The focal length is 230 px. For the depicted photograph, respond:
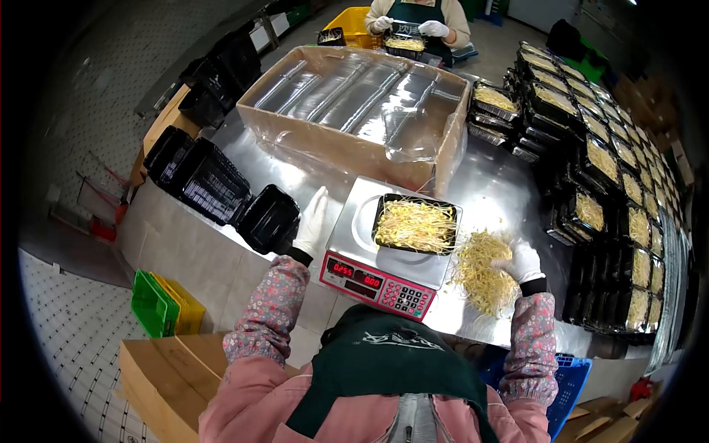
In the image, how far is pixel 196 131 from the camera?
91.7 centimetres

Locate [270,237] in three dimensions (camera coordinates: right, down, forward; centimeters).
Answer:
(-28.5, 5.7, 65.5)

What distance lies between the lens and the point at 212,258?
1.525m

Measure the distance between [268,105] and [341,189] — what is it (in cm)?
40.0

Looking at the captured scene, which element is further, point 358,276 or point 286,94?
point 286,94

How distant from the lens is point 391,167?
57.6 cm

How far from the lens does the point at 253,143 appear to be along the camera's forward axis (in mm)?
856

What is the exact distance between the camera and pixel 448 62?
0.984m

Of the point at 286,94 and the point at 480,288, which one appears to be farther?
the point at 286,94

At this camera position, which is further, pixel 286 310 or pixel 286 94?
pixel 286 94

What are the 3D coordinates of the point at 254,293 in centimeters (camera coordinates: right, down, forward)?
(-20.4, 14.0, 37.7)

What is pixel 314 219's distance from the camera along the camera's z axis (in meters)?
0.437

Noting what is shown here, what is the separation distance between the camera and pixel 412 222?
0.472m

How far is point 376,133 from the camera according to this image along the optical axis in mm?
565

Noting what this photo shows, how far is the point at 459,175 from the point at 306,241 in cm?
57.1

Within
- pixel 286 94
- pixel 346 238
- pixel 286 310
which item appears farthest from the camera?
pixel 286 94

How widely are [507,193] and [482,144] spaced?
0.698 feet

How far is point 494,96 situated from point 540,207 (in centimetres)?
42.7

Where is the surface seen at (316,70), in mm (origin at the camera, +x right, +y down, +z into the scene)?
(-213, -669, 851)

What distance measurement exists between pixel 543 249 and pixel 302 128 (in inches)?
33.99

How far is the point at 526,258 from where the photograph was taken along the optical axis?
380mm

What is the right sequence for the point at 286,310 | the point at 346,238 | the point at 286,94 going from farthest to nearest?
the point at 286,94
the point at 346,238
the point at 286,310

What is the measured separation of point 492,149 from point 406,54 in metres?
0.527
